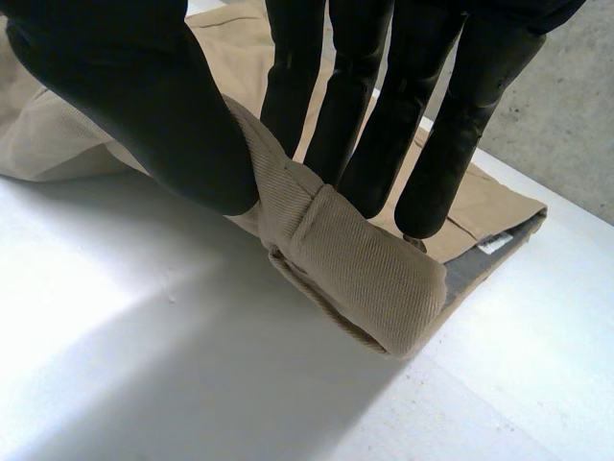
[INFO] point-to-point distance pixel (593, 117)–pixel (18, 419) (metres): 0.712
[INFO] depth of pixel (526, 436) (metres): 0.176
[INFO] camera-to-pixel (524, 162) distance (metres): 0.617
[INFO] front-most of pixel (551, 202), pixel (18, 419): pixel (18, 419)
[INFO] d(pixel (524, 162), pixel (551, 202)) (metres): 0.098
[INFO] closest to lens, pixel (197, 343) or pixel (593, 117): pixel (197, 343)
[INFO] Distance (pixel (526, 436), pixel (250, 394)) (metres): 0.132
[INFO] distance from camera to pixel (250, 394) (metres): 0.151
